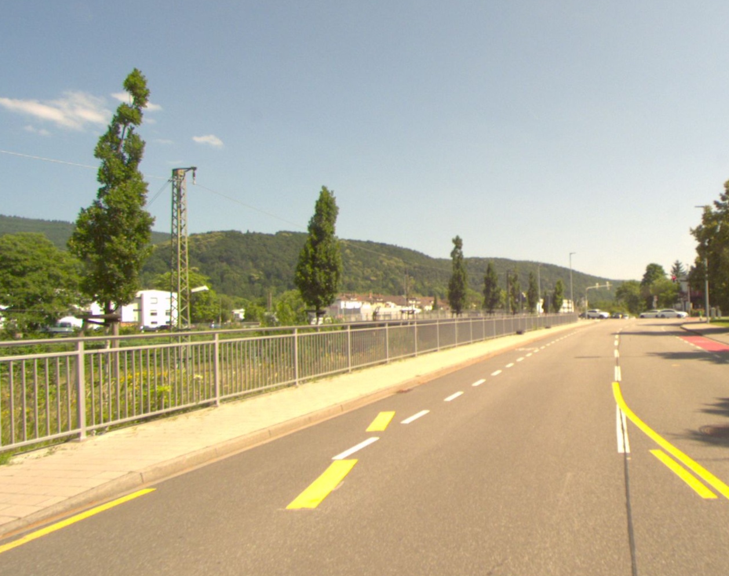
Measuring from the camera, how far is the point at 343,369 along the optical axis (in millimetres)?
14238

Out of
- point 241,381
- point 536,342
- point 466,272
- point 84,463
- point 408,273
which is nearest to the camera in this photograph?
point 84,463

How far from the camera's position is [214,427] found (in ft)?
28.8

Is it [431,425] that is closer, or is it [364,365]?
[431,425]

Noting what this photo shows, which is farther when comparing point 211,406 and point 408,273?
point 408,273

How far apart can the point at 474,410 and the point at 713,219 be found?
27565mm

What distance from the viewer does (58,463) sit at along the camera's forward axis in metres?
7.31

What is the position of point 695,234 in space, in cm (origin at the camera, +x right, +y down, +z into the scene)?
(2124, -358, 3001)

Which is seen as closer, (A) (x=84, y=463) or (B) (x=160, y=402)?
(A) (x=84, y=463)

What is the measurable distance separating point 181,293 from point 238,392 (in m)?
19.2

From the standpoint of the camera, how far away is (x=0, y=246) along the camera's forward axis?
9055 cm

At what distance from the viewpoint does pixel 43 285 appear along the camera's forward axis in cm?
9224

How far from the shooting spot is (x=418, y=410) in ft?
31.1

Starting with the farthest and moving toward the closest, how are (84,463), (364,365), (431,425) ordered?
1. (364,365)
2. (431,425)
3. (84,463)

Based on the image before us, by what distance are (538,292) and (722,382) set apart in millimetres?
38576

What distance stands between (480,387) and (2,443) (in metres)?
8.00

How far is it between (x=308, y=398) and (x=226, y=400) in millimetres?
1521

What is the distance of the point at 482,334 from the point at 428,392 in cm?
1611

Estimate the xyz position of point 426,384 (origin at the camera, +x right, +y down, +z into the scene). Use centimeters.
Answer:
(164, 240, 1309)

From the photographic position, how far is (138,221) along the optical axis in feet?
38.3

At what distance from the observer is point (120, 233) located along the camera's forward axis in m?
10.8

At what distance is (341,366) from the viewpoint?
1460cm

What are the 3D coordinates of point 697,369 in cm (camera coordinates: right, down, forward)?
(900, 218, 1244)
